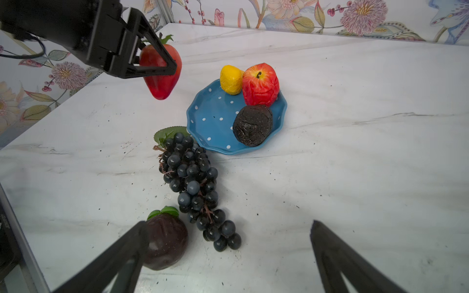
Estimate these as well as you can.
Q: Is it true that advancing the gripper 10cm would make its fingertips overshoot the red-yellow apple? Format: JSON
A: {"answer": false}
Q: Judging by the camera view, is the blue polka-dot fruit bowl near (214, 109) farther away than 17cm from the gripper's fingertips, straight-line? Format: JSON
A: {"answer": true}
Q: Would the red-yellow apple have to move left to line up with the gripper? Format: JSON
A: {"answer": true}
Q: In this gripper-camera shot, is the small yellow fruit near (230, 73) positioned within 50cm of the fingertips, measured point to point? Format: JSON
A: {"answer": true}
